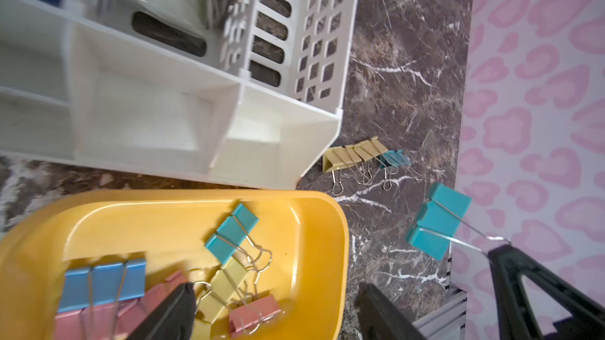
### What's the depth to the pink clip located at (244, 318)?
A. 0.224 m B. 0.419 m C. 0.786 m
A.

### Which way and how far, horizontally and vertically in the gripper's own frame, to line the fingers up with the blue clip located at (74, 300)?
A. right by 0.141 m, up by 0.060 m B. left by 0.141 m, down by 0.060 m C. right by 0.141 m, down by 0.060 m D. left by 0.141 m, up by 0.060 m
B.

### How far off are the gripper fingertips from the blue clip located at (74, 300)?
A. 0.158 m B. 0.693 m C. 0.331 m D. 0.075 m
A.

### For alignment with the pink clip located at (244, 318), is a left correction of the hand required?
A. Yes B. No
A.

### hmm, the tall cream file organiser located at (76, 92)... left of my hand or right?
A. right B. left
B.

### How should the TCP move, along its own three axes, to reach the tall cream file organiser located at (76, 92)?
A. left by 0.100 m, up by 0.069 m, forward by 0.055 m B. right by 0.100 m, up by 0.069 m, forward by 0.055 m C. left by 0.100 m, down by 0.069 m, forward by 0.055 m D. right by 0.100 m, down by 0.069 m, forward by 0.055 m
A.

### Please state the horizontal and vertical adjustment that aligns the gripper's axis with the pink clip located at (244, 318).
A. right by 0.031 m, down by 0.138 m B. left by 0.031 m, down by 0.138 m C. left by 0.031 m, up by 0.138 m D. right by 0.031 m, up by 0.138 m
B.

